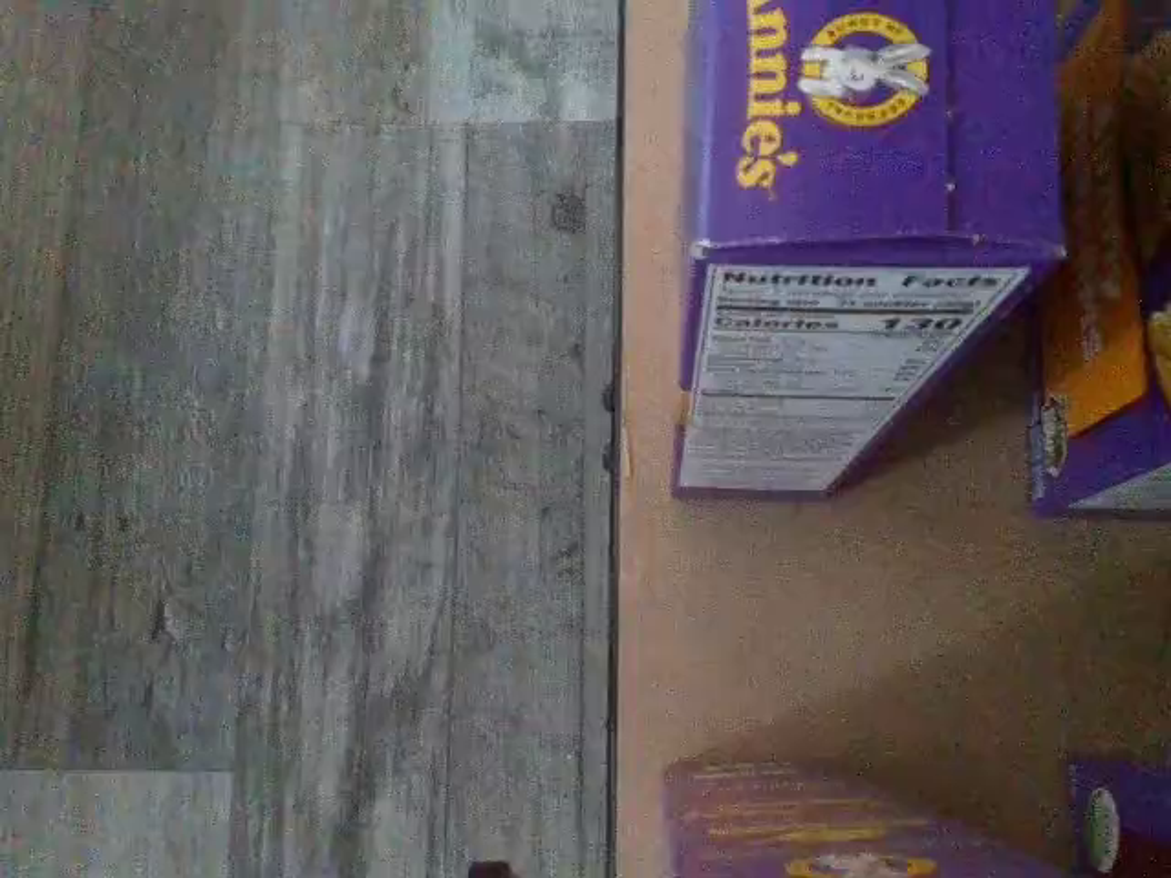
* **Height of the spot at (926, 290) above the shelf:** 18.7 centimeters.
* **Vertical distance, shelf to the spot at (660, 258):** 0.0 centimeters.
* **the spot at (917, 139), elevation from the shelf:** 20.1 centimeters.
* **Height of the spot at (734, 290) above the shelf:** 18.7 centimeters.
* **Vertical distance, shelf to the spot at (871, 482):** 0.0 centimeters.
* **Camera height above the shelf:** 33.4 centimeters.
